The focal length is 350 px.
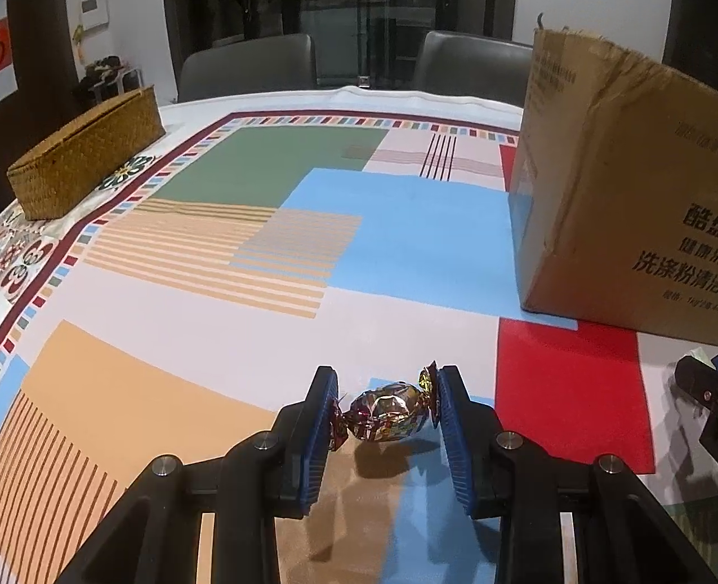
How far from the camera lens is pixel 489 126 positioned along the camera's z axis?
410 millimetres

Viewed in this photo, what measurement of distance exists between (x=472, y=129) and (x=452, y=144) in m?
0.071

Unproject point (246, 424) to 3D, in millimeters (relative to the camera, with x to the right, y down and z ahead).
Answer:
(-54, 62, 150)

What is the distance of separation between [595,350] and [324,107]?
1.602ft

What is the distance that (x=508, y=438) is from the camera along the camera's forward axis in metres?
0.070

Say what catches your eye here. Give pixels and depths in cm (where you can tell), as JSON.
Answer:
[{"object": "patterned tablecloth", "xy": [177, 300], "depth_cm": 20.8}, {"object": "woven basket", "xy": [88, 153]}, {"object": "foil-wrapped candy", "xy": [388, 411], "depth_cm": 10.4}]

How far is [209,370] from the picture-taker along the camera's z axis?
172 millimetres

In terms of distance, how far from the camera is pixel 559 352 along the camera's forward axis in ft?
0.542

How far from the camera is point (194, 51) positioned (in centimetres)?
134.4

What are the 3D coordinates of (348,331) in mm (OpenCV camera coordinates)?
(-6, 21, 185)

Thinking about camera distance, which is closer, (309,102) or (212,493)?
(212,493)

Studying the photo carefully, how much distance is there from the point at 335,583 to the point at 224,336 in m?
0.139

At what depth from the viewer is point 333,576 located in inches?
4.01

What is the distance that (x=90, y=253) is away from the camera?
25.7 cm

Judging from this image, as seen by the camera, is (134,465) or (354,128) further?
(354,128)

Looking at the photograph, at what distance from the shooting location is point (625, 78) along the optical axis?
82 millimetres

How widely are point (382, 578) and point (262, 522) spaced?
0.291 ft

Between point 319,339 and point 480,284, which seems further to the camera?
point 480,284
